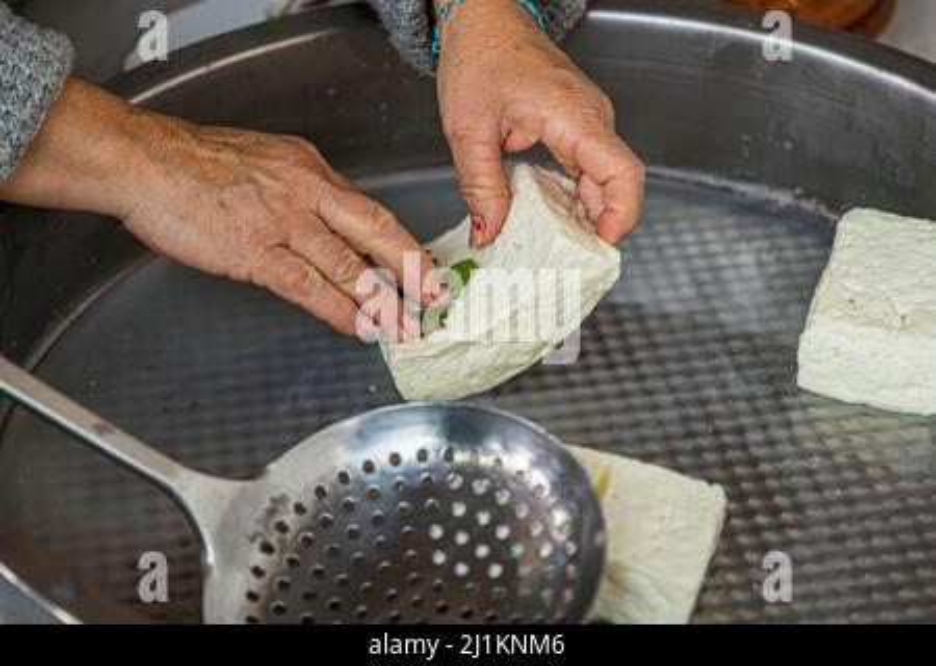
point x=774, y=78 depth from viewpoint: 1114 mm
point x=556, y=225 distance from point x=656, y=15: 207 mm
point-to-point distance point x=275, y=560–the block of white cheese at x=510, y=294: 189 mm
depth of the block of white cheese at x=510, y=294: 977 mm
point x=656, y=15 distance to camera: 1113 mm
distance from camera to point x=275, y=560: 893 mm
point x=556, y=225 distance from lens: 968 mm
